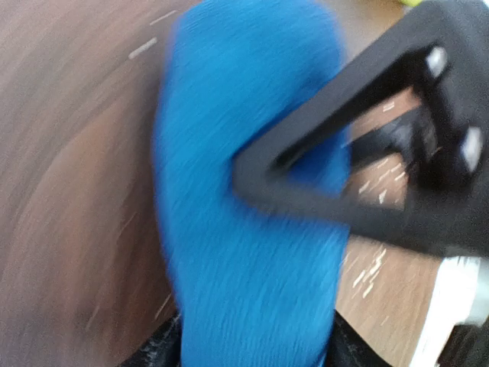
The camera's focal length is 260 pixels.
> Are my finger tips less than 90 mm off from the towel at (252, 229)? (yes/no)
yes
